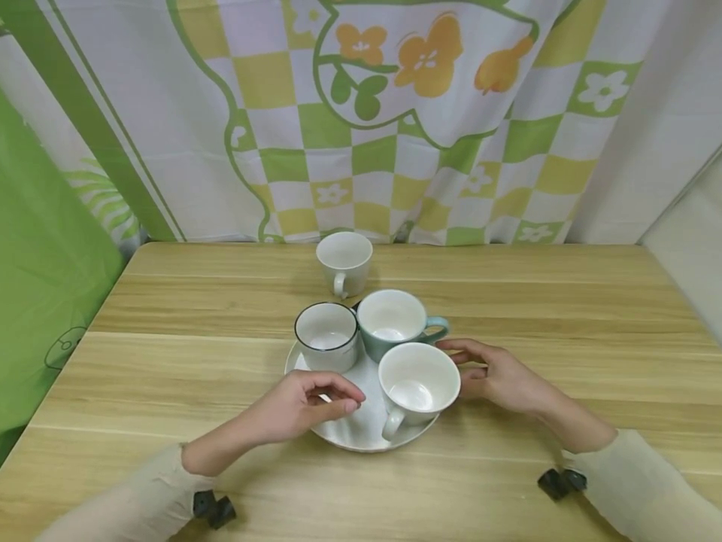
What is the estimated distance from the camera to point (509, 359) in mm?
462

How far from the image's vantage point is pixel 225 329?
603 mm

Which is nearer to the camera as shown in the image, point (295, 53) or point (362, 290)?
point (295, 53)

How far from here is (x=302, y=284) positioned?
2.219 feet

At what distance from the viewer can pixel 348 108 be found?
19.56 inches

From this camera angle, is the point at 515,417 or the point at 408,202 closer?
the point at 515,417

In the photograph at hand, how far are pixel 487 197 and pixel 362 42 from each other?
330 millimetres

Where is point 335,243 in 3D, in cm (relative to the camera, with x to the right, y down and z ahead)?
(-4.4, -5.2, 61.2)

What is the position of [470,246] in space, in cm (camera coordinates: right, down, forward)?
(21.4, -5.3, 74.2)

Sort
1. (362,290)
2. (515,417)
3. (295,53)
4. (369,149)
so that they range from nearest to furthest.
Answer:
(295,53) → (515,417) → (369,149) → (362,290)

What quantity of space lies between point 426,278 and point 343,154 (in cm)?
28.7

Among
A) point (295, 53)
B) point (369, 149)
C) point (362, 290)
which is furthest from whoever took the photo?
point (362, 290)

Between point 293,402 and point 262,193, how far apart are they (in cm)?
40.3

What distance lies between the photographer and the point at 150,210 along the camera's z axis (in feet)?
2.22

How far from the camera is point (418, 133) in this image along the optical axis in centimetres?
53.9

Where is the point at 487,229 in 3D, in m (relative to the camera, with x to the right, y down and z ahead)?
(0.233, -0.086, 0.701)

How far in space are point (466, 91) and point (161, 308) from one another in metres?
0.62

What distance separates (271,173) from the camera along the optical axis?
0.59 meters

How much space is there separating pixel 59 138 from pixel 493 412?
2.621 feet

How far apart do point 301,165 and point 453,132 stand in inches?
9.12

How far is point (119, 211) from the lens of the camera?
0.71m

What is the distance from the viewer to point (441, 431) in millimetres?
494

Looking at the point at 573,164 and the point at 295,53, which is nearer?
the point at 295,53
